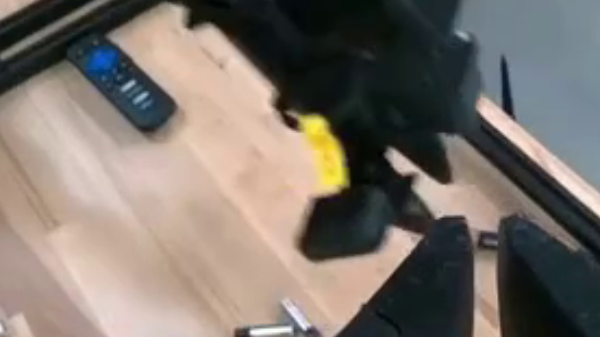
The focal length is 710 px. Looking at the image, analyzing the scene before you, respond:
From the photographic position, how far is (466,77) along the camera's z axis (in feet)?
1.276

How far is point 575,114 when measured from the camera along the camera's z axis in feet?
5.231

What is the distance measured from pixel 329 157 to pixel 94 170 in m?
0.309

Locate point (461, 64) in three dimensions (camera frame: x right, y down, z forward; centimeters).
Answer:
(9.0, -5.8, 38.3)

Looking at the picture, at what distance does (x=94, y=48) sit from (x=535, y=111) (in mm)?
1177

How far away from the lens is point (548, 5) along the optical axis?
1.793 m

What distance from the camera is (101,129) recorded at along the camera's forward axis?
2.264 feet

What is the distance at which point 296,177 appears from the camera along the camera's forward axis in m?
0.620

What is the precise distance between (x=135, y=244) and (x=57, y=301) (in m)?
0.071

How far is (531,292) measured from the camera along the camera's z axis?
0.081 metres

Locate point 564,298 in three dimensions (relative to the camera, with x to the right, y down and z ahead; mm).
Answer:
(29, 14, 74)

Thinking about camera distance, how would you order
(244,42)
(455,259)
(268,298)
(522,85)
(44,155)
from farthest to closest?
(522,85) > (44,155) > (268,298) > (244,42) > (455,259)

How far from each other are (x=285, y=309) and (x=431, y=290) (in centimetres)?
48.7

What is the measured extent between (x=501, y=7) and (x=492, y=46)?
5.77 inches

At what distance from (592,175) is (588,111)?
0.581 ft

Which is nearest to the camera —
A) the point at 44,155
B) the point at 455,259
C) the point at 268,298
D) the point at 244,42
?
the point at 455,259

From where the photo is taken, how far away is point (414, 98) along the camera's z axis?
383mm

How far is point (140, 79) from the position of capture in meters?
0.688

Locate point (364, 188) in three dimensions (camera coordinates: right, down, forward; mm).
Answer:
(38, 11, 403)

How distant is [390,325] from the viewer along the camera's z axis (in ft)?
0.231

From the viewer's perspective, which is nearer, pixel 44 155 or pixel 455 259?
pixel 455 259
